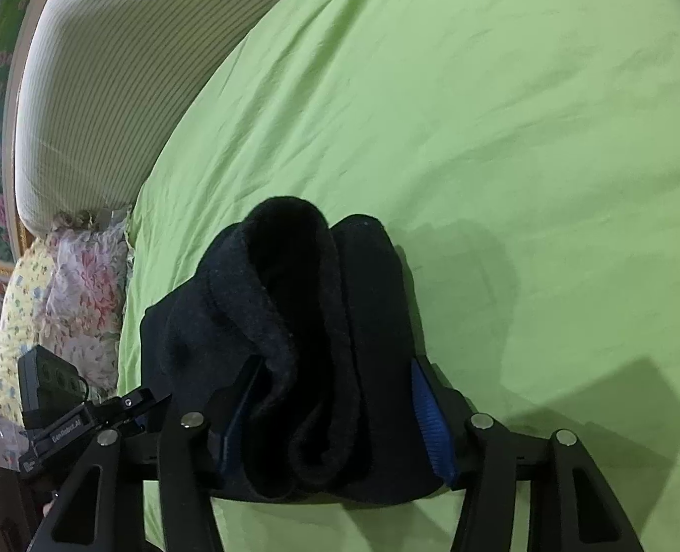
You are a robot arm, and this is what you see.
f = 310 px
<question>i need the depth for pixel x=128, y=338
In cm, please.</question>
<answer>around 44.1 cm</answer>
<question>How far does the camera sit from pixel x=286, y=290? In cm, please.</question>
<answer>around 10.9 cm</answer>
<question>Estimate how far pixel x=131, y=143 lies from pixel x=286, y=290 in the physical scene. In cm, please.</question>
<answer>around 51.5 cm</answer>
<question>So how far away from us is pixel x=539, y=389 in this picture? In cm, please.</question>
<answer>around 8.8 cm</answer>
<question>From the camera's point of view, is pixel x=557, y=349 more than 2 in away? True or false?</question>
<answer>true</answer>
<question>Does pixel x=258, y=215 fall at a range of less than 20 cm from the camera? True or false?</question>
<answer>true</answer>
